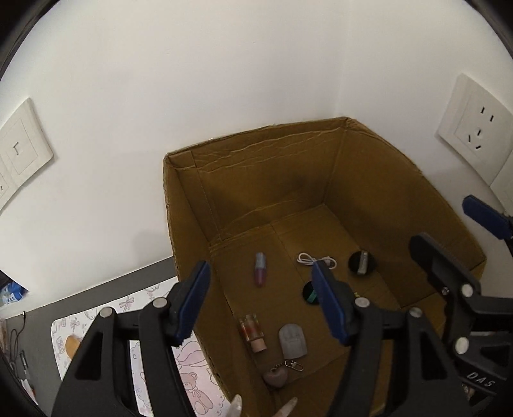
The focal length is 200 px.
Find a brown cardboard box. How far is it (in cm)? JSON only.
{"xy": [273, 179], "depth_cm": 30.9}
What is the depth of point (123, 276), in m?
0.326
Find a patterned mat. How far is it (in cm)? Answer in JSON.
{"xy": [140, 301], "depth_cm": 29.7}
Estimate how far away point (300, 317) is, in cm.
27.6
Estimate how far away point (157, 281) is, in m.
0.326
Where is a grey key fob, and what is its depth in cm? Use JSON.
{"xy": [292, 341], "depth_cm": 24.2}
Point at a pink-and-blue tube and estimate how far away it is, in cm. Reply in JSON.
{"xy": [260, 269], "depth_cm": 31.6}
